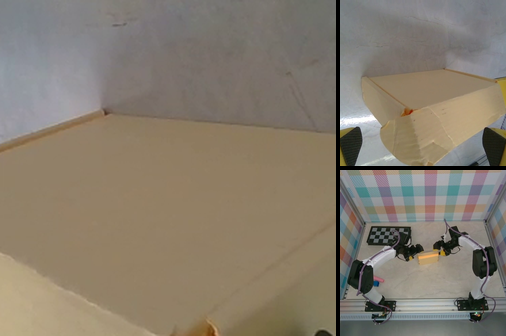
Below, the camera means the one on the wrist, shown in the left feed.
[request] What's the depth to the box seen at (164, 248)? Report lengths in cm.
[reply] 11.1
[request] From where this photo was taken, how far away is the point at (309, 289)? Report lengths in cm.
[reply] 9.8
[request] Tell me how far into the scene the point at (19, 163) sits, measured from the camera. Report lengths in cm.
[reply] 18.8
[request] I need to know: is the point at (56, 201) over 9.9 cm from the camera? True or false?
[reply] true
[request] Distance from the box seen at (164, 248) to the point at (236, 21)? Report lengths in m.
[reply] 0.097
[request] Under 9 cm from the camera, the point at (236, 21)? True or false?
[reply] false
